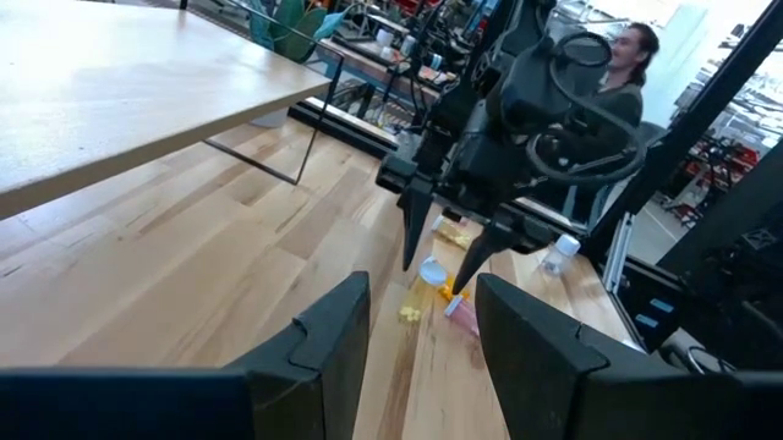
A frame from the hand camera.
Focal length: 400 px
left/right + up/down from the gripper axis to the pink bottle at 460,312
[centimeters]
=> right by 6.2 cm, down by 18.4 cm
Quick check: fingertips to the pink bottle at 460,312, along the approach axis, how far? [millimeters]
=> 278 mm
